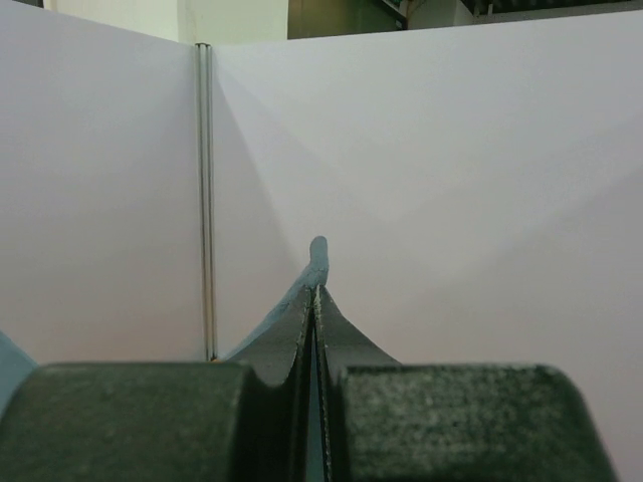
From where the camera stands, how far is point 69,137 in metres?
0.817

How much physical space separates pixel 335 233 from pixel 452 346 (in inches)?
14.46

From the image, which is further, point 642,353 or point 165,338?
point 165,338

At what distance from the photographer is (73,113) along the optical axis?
2.679ft

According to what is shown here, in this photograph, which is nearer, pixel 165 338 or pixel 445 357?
pixel 445 357

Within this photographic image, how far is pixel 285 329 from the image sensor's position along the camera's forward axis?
0.329ft

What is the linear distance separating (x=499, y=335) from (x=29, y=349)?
991mm

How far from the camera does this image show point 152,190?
39.62 inches

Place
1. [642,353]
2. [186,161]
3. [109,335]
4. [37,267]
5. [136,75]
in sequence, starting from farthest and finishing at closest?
[186,161], [109,335], [136,75], [37,267], [642,353]

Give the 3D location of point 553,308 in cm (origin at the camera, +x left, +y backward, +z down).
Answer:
(-43.8, -71.6, 12.9)

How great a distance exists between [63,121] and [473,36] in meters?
0.824

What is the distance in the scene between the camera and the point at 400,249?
85.9 cm

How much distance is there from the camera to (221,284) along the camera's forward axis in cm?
122.0

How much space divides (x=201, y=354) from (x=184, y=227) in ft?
1.446

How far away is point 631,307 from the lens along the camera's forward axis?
25.54 inches

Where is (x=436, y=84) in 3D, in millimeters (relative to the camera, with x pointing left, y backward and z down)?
(-228, -739, -295)

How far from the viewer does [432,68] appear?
0.737 meters
